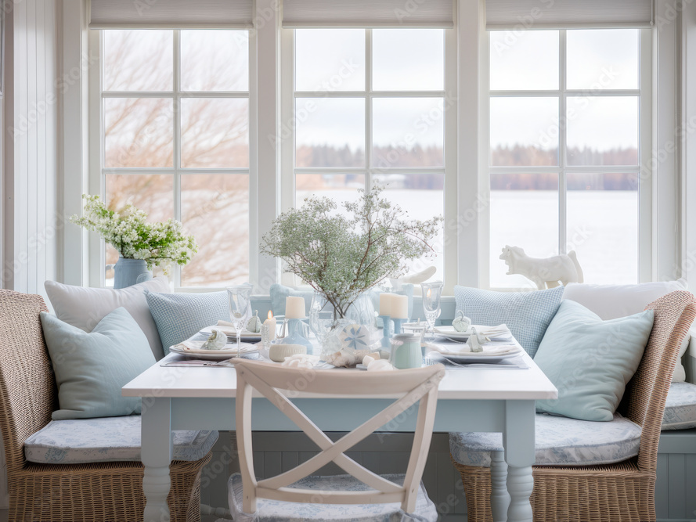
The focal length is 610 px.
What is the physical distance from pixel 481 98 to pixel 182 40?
60.8 inches

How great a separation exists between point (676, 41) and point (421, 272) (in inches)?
64.5

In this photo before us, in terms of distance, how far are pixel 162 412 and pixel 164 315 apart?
1054 mm

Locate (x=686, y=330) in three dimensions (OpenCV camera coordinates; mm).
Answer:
(1020, 210, 1807)

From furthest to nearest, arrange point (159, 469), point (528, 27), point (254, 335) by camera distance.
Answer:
point (528, 27) → point (254, 335) → point (159, 469)

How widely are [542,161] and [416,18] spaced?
948 millimetres

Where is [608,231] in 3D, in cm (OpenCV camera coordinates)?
(131, -15, 303)

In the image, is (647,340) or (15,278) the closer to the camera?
(647,340)

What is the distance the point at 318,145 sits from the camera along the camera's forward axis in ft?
10.1

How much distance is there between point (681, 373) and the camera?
258cm

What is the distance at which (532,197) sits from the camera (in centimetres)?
304

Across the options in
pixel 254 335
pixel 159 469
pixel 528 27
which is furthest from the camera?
pixel 528 27

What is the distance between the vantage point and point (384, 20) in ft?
9.69

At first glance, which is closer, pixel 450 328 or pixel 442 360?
pixel 442 360

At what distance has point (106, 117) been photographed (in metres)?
3.11

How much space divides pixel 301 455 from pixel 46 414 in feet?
3.44

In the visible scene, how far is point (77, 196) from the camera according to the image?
9.80 ft

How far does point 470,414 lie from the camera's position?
1.54 m

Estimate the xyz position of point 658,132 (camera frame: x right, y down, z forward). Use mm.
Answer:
(1484, -615, 2871)

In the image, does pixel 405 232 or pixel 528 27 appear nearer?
pixel 405 232

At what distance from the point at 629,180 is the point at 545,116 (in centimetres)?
53

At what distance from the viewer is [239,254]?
309cm

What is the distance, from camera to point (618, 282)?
3012 millimetres
